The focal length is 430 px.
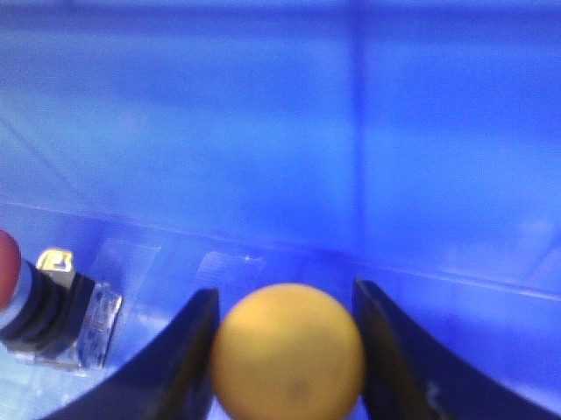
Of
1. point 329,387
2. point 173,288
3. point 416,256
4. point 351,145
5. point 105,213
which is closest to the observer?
point 329,387

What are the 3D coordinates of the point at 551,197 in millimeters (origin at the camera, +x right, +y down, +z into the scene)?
(81, -1, 128)

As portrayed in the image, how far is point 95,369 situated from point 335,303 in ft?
0.444

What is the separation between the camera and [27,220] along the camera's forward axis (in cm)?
23.4

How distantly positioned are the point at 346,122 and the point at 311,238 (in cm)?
8.0

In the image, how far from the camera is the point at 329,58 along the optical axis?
104mm

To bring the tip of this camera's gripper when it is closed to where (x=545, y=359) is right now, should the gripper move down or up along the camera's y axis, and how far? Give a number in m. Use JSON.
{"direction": "down", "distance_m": 0.028}

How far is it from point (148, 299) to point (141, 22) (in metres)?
0.134

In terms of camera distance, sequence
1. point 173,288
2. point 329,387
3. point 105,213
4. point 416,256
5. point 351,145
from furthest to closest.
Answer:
point 105,213 > point 173,288 > point 416,256 > point 351,145 > point 329,387

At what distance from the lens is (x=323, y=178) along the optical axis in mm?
148

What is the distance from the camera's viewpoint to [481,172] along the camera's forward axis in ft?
0.413

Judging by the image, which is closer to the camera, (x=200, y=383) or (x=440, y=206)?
(x=200, y=383)

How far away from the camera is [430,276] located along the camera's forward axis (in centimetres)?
18.6

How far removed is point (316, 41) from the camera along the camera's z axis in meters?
0.101

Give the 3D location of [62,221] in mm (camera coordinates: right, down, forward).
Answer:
(-114, 12, 230)

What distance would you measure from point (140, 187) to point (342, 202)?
92 millimetres

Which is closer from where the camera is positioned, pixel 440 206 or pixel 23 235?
pixel 440 206

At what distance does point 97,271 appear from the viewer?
0.699ft

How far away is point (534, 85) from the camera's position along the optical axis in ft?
0.317

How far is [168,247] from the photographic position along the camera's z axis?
21.4 centimetres

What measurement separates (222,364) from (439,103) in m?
0.081

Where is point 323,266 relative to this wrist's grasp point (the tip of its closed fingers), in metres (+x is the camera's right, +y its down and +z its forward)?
(0.018, -0.002, 0.079)

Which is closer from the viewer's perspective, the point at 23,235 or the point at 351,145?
the point at 351,145

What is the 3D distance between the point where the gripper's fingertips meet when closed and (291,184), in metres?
0.056

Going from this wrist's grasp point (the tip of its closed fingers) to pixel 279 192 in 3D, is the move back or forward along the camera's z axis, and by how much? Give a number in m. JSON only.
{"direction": "forward", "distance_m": 0.048}

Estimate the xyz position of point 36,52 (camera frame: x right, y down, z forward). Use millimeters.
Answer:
(-73, -44, 131)

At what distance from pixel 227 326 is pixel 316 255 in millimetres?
103
